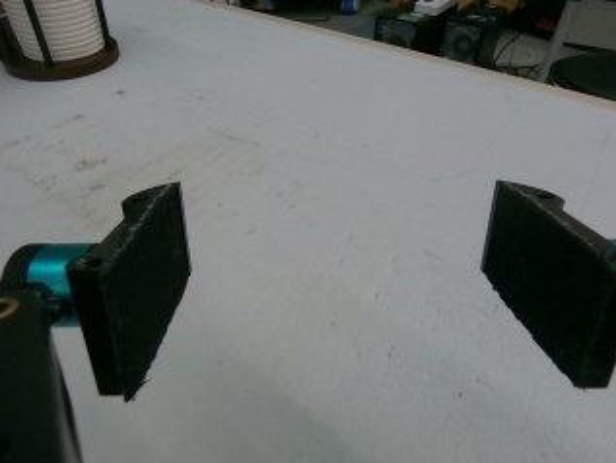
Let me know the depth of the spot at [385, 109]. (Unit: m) 0.357 meters
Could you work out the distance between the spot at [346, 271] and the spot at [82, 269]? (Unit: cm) 16.4 centimeters
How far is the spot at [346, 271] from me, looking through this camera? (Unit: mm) 221 millimeters
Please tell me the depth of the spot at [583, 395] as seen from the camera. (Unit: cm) 17.4 centimeters
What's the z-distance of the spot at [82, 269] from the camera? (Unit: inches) 2.7 inches
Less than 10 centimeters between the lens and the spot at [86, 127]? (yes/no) no
